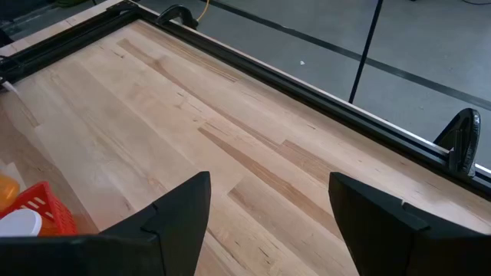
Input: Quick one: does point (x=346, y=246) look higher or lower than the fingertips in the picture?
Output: lower
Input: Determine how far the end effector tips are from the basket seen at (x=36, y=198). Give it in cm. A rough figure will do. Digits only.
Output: 31
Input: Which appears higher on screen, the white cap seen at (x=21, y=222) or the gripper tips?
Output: the gripper tips
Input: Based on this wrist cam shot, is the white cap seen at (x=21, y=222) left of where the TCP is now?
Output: yes
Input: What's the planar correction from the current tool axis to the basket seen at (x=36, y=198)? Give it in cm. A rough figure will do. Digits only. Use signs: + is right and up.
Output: [-25, -11]
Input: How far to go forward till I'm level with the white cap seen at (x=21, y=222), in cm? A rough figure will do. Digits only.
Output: 10
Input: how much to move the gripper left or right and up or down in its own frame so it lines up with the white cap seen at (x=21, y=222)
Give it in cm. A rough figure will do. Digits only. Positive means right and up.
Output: [-23, -11]
